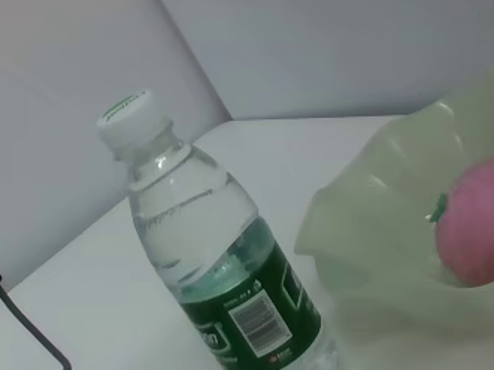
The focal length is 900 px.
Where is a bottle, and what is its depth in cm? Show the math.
Location: (212, 249)
Opposite edges: (165, 282), (263, 220)
Size in the image = sqrt((263 - 165)**2 + (282 - 220)**2) = 116 px
Real size ~ 5.7 cm
Depth = focal length * real size / size in the image = 900 * 5.7 / 116 = 44.2 cm
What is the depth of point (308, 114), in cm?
82.6
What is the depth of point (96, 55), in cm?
89.0
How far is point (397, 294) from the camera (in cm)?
42.9
